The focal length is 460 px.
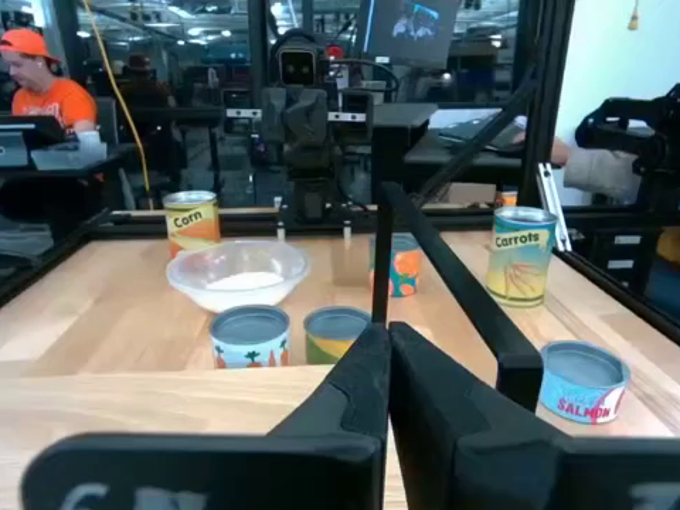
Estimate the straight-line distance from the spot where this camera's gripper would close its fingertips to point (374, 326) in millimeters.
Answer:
9

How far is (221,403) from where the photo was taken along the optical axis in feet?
0.965

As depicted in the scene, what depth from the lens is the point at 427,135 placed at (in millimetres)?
1279

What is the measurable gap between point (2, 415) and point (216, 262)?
0.953 feet

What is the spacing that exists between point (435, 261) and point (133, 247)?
649 mm

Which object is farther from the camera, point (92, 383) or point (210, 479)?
point (92, 383)

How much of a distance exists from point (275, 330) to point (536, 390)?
0.919 feet

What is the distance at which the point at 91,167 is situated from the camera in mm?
1856

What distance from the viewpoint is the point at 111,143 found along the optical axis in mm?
2263

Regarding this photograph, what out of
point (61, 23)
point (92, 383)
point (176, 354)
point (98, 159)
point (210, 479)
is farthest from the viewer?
point (61, 23)

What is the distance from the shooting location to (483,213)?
80.4 cm

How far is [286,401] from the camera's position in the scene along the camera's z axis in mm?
295

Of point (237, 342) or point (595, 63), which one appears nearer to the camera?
point (237, 342)

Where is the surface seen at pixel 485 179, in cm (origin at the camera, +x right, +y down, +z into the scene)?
(32.8, -17.1, 103.8)

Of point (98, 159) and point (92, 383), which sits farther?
point (98, 159)

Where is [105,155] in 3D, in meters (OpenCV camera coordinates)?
(-1.025, -0.436, 2.000)

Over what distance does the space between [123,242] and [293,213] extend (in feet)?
0.902

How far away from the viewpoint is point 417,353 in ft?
0.284

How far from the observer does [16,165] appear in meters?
1.824

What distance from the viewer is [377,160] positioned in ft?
3.607

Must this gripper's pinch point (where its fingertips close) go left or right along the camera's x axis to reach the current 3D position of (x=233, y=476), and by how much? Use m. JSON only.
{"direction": "left", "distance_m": 0.019}

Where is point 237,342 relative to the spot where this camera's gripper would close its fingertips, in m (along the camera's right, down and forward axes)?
(-0.089, 0.047, 0.242)

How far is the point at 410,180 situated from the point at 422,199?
1.119 ft

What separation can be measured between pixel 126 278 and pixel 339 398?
0.597 metres

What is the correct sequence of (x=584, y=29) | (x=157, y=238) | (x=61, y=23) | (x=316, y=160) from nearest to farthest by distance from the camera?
(x=316, y=160)
(x=157, y=238)
(x=584, y=29)
(x=61, y=23)

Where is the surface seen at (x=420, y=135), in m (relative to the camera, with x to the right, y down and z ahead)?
(0.208, -0.311, 1.196)

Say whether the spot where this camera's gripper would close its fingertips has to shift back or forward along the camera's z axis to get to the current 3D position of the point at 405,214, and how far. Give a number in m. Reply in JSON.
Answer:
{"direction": "forward", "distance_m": 0.108}
